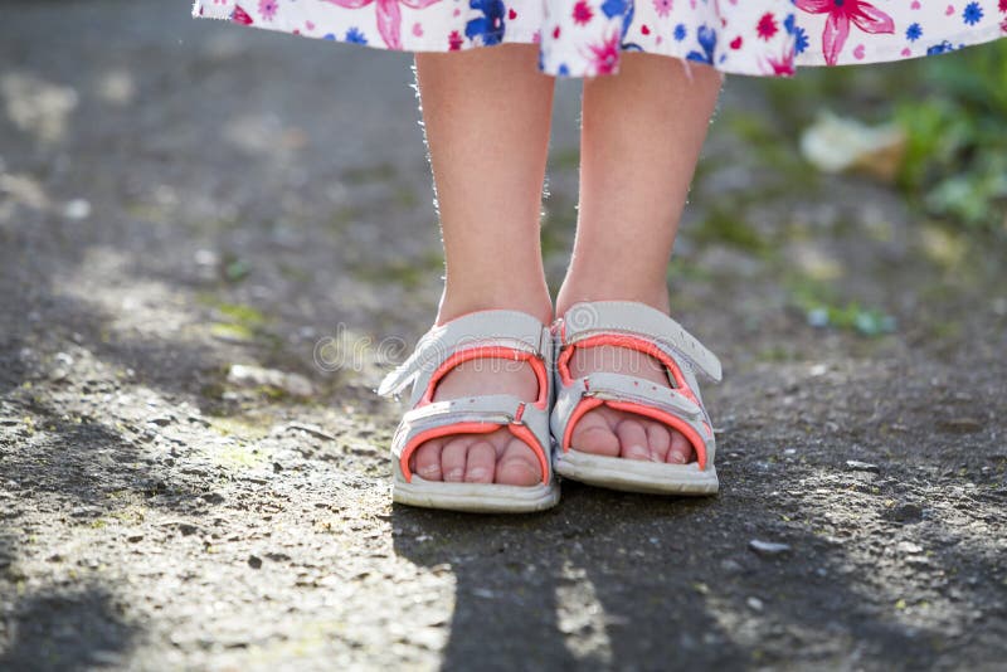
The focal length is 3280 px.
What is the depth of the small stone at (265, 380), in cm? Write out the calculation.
Edge pixels: (228, 370), (314, 389)
Physical span ≈ 4.2 cm
Span in the image = sqrt((314 - 228)^2 + (389 - 370)^2) = 88 px
Distance = focal length * physical span / span in the image = 3280 * 4.2 / 88 = 156.5 cm
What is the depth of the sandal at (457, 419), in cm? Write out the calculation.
Edge pixels: (478, 311), (478, 513)
Physical span ≈ 8.7 cm
Span in the image = 513 - 311 = 202 px
Distance = focal length * physical span / span in the image = 3280 * 8.7 / 202 = 141.3 cm
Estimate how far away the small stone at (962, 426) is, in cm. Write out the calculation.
Edge pixels: (937, 427), (981, 424)
Physical span ≈ 2.1 cm
Span in the image = sqrt((981 - 937)^2 + (427 - 424)^2) = 44 px
Distance = focal length * physical span / span in the image = 3280 * 2.1 / 44 = 156.5 cm
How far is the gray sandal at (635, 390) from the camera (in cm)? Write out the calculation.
Edge pixels: (637, 302), (637, 493)
Physical span ≈ 8.2 cm
Span in the image = 493 - 302 = 191 px
Distance = focal length * physical span / span in the image = 3280 * 8.2 / 191 = 140.8 cm
